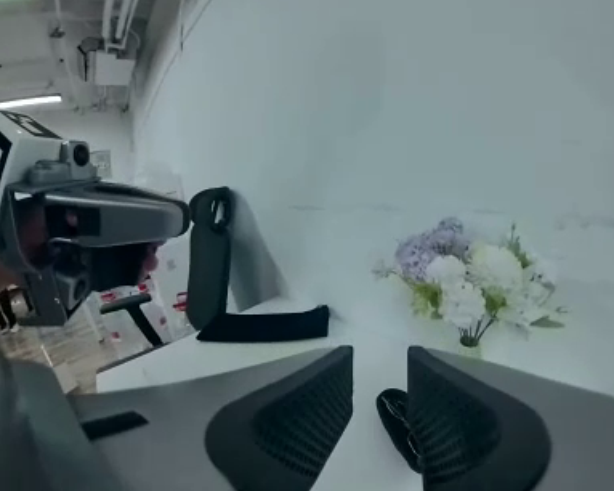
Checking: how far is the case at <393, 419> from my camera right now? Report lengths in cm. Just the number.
29.1
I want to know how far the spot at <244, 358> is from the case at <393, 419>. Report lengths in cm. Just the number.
37.1
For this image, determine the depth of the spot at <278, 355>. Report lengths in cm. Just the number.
55.3
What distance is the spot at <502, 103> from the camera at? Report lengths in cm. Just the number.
23.5
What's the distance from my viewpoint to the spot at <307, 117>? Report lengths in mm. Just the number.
547
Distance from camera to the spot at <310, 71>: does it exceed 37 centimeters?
yes
